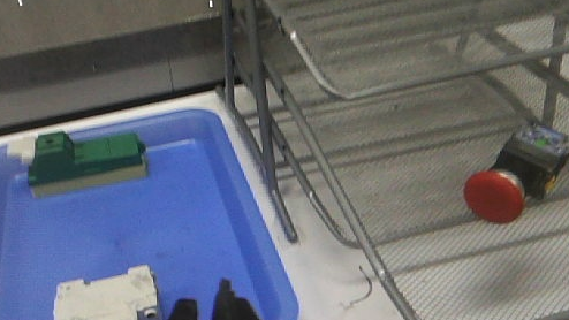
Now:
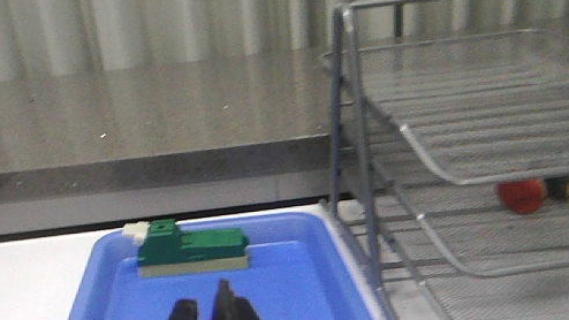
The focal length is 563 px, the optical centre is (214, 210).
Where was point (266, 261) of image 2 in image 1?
[164, 167]
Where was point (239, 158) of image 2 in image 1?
[126, 48]
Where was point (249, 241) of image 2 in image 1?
[145, 146]
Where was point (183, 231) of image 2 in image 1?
[75, 142]
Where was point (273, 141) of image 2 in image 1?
[162, 26]
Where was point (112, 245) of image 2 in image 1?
out of view
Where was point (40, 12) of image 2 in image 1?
out of view
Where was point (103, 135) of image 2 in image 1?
out of view
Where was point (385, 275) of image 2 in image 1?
[278, 173]
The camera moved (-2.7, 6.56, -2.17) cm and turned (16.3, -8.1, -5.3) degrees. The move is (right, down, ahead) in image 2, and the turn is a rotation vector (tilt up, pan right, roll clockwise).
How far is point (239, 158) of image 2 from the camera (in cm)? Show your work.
Same point in image 1: (126, 48)
Lens distortion: small
With the camera's turn undone = (126, 48) rotated by (-16.3, 8.1, 5.3) degrees = (216, 210)
Disparity in y = 210 − 158 = 52 px
Pixels from centre = 210 − 210 = 0 px
Depth = (focal length × move down − pixels from centre × move ahead) / disparity = (563 × 6.56 − 0 × (-2.17)) / 52 = (3693.28 − 0) / 52 = 3693.28 / 52 = 71.0 cm
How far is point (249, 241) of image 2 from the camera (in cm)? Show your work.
Same point in image 1: (145, 146)
Lens distortion: small
With the camera's turn undone = (145, 146) rotated by (-16.3, 8.1, 5.3) degrees = (224, 305)
Disparity in y = 305 − 241 = 64 px
Pixels from centre = 305 − 210 = 95 px
Depth = (focal length × move down − pixels from centre × move ahead) / disparity = (563 × 6.56 − 95 × (-2.17)) / 64 = (3693.28 − (-206.15)) / 64 = 3899.43 / 64 = 60.9 cm
